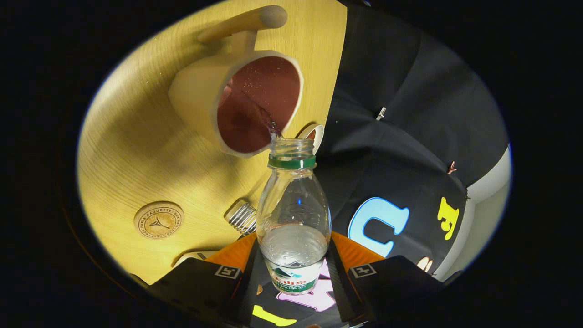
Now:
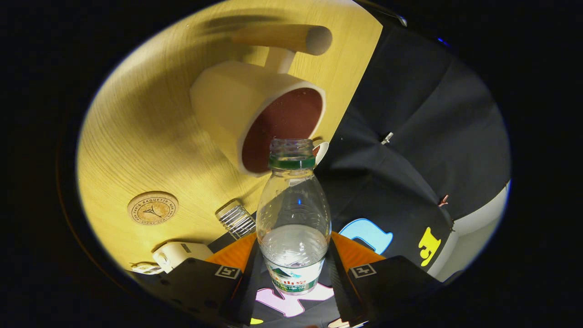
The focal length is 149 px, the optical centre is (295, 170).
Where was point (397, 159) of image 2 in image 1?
[395, 132]
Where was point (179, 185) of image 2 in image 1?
[179, 192]
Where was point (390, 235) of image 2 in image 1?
[406, 210]
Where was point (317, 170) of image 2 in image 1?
[318, 160]
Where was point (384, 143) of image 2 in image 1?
[379, 118]
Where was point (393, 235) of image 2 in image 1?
[410, 210]
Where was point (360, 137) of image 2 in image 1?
[354, 117]
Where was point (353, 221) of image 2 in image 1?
[366, 201]
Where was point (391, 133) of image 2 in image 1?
[383, 108]
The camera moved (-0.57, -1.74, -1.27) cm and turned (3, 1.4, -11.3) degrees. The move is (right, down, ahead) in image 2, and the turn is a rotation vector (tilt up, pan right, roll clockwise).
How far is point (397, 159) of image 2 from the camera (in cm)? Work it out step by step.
Same point in image 1: (395, 132)
Lens distortion: too large to triangulate
Depth ≈ 81.1 cm
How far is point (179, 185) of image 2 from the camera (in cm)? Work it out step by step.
Same point in image 1: (179, 192)
Lens distortion: too large to triangulate
Depth ≈ 21.8 cm
